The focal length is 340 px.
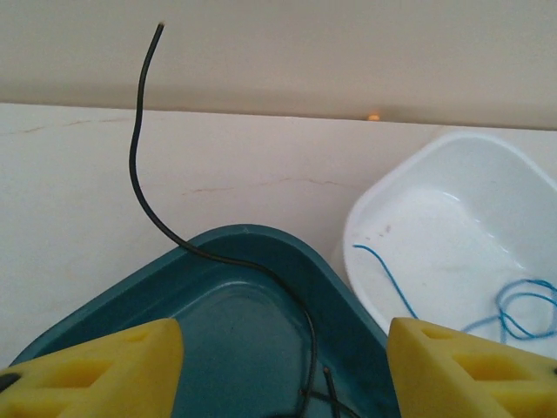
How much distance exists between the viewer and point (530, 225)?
9.76 inches

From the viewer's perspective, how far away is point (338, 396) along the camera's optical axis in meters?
0.21

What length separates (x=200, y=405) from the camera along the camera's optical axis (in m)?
0.20

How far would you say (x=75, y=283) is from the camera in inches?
8.30

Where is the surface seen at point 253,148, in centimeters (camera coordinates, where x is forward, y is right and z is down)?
(27.2, -2.0, -4.8)

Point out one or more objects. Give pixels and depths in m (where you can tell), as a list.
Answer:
- teal tray (252, 248): 0.188 m
- white tray (452, 170): 0.256 m
- blue cable (502, 313)
- black cable (133, 165)

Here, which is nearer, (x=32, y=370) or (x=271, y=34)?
(x=32, y=370)

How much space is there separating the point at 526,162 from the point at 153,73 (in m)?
0.27

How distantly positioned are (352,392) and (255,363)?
62mm

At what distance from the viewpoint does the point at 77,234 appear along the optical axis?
22.3cm

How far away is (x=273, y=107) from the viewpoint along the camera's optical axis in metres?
0.29

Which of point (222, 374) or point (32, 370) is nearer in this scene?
point (32, 370)

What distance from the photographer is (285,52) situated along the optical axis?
0.24 metres

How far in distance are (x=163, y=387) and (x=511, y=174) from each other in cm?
25.8

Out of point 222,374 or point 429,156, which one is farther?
point 429,156

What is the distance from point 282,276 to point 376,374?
74 millimetres

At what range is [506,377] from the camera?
0.218ft

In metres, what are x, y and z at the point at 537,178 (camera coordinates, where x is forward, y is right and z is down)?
(0.230, 0.175, -0.020)
